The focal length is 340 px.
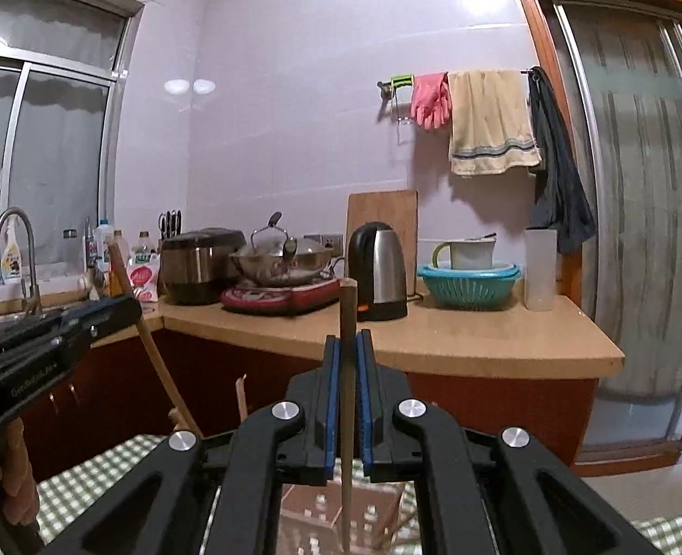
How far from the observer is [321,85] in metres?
1.192

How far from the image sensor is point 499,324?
0.682 metres

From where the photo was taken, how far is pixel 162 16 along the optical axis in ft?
3.961

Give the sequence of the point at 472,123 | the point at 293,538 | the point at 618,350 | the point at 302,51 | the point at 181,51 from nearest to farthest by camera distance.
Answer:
the point at 293,538, the point at 618,350, the point at 472,123, the point at 302,51, the point at 181,51

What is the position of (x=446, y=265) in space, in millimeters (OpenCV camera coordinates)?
(298, -33, 912)

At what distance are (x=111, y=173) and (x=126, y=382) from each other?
989 millimetres

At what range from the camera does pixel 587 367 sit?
0.430 metres

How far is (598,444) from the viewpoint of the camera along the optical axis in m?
1.050

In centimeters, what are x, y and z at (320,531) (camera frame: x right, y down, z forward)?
(-2.0, 23.7, 24.4)

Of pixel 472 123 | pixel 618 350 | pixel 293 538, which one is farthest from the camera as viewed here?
pixel 472 123

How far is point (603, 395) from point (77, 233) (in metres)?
2.381

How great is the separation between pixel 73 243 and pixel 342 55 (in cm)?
140.4

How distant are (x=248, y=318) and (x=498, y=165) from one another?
33.03 inches

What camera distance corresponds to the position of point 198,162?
153.2 cm

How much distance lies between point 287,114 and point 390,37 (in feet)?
1.769

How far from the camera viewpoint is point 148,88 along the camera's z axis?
1273 mm

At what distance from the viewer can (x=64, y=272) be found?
42.03 inches

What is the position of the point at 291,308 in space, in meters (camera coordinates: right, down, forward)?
(-0.128, 0.079, 0.846)

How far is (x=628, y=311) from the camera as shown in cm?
99.6

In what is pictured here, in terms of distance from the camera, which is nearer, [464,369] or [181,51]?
[464,369]

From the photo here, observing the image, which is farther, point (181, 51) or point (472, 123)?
point (181, 51)

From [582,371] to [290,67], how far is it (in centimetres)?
148.5
